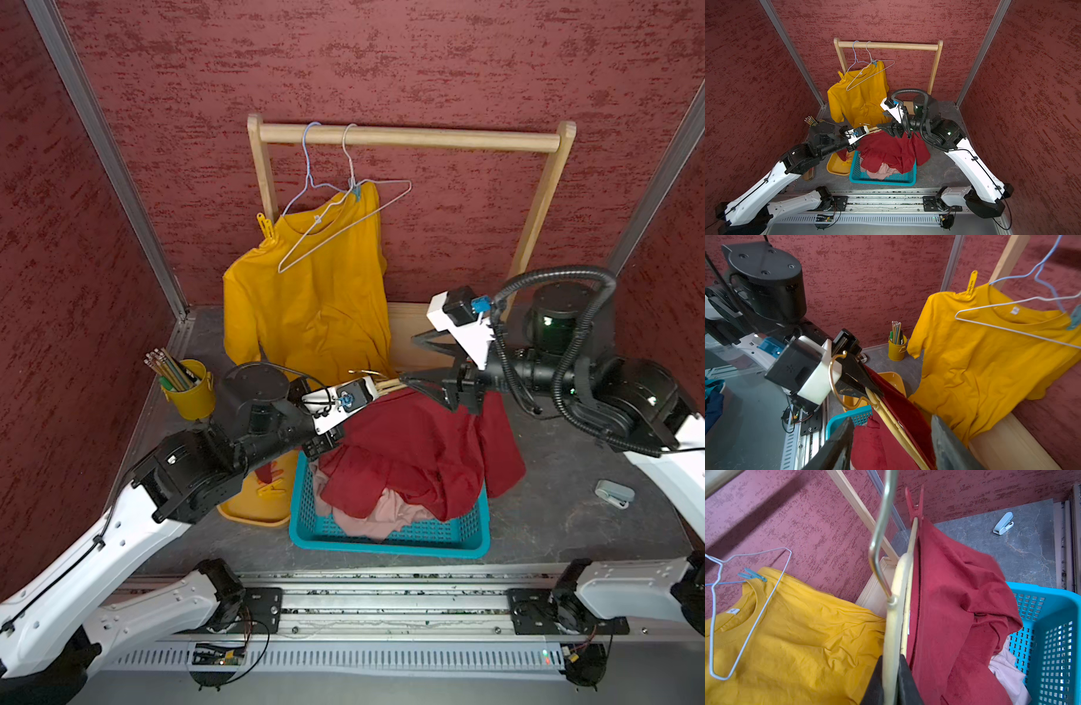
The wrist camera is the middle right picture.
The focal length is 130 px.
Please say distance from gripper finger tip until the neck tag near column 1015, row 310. 0.41 m in a straight line.
